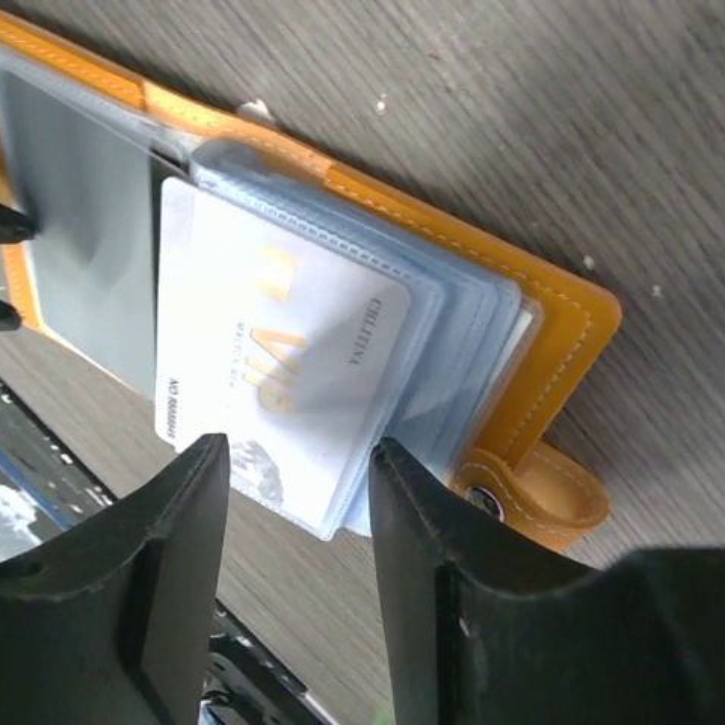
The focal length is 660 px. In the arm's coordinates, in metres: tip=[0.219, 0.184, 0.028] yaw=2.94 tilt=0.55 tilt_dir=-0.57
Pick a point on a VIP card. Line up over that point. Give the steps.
VIP card: pixel (281, 354)
Where the gripper would land: (304, 437)
Offset right in the image ≈ -0.006 m
Offset up in the image ≈ 0.022 m
Image right, in the arm's axes = (cos(yaw), sin(yaw)) = (cos(2.94), sin(2.94)) = (-0.980, 0.200)
Image up, in the arm's axes = (-sin(yaw), cos(yaw)) = (-0.200, -0.980)
Move = offset right × image right + offset up × image up = -0.006 × (-0.980, 0.200) + 0.022 × (-0.200, -0.980) = (0.001, -0.023) m
New position = tip + move = (0.219, 0.184) + (0.001, -0.023) = (0.220, 0.161) m
Distance to move = √(0.001² + (-0.023)²) = 0.023 m
Lined up to begin with (within 0.02 m)? 0.023 ≥ 0.02, so no
